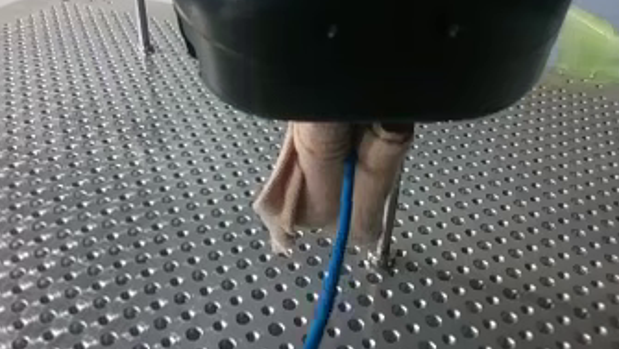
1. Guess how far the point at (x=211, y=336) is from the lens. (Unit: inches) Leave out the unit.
12.3
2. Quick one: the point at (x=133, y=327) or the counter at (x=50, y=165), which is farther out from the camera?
counter at (x=50, y=165)
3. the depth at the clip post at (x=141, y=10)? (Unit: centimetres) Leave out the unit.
61.8
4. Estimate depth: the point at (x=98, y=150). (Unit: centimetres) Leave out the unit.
46.2
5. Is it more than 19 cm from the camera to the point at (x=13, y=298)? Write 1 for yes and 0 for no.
1
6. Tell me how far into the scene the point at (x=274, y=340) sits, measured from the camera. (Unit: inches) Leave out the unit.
12.2
